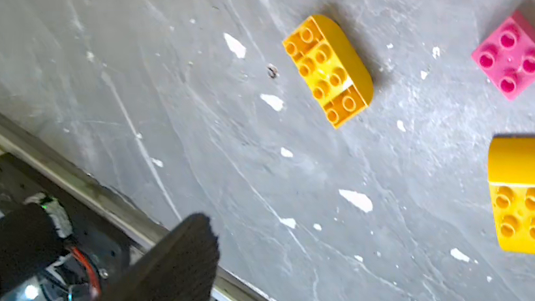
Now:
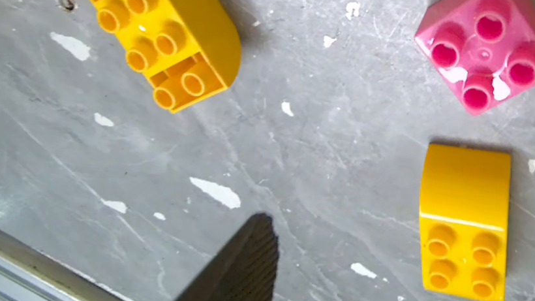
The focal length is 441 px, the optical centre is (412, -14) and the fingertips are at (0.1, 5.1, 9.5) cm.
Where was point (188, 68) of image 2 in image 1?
[346, 94]
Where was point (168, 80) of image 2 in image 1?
[334, 104]
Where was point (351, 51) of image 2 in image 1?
[438, 79]
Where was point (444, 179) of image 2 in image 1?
[501, 154]
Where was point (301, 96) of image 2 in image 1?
[409, 115]
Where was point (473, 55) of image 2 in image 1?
[503, 61]
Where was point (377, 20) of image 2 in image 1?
[451, 56]
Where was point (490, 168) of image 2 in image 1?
[532, 148]
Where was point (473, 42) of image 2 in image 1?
[502, 53]
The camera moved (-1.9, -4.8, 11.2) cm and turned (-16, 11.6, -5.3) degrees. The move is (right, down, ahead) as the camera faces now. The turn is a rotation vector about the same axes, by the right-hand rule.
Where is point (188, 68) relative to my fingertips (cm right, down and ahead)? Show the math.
In image 1: (346, 94)
Lens distortion: small
Without the rotation = (346, 94) rotated by (16, -11.6, 5.3) degrees = (249, -40)
Parallax in y = -40 - 68 = -108 px
Pixels from centre = -40 - (-14) = -26 px
Depth = (focal length × move down - pixels from centre × move ahead) / parallax = (441 × (-4.8) - (-26) × 11.2) / (-108) = (-2116.8 - (-291.2)) / (-108) = -1825.6 / (-108) = 16.9 cm
Right of the camera = (x - centre x) × depth / focal length = (188 - 412) × 16.9 / 441 = -8.6 cm
Down from the camera = (y - centre y) × depth / focal length = (68 - (-14)) × 16.9 / 441 = 3.1 cm
Offset = (right, down, depth) - fingertips = (-8.6, 3.1, 16.9) - (0.1, 5.1, 9.5) = (-8.7, -2.0, 7.4) cm
Is that point where the fingertips would close? no
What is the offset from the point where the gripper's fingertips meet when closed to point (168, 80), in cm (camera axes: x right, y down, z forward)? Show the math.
In image 1: (334, 104)
Lens distortion: small
Without the rotation = (334, 104) rotated by (16, -11.6, 5.3) degrees = (236, -31)
Parallax in y = -31 - 80 = -111 px
Pixels from centre = -31 - (-14) = -17 px
Depth = (focal length × move down - pixels from centre × move ahead) / parallax = (441 × (-4.8) - (-17) × 11.2) / (-111) = (-2116.8 - (-190.4)) / (-111) = -1926.4 / (-111) = 17.4 cm
Right of the camera ≈ -9.7 cm
Down from the camera ≈ 3.5 cm
Offset = (right, down, depth) - fingertips = (-9.7, 3.5, 17.4) - (0.1, 5.1, 9.5) = (-9.8, -1.6, 7.9) cm
Is that point where the fingertips would close? no
